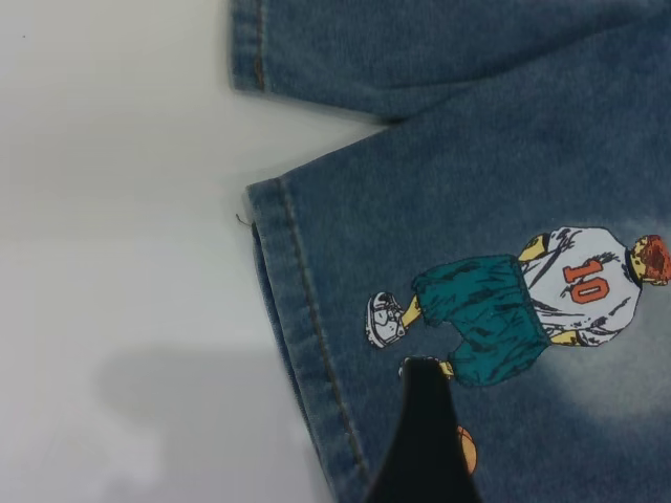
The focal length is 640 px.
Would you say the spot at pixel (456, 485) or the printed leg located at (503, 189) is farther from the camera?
The printed leg located at (503, 189)
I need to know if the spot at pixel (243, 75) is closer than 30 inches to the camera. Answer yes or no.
Yes
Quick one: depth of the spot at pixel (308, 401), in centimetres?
27.8 centimetres
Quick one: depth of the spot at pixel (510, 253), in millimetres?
304 millimetres
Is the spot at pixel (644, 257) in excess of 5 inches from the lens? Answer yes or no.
Yes
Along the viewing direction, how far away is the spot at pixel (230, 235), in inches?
11.5 inches
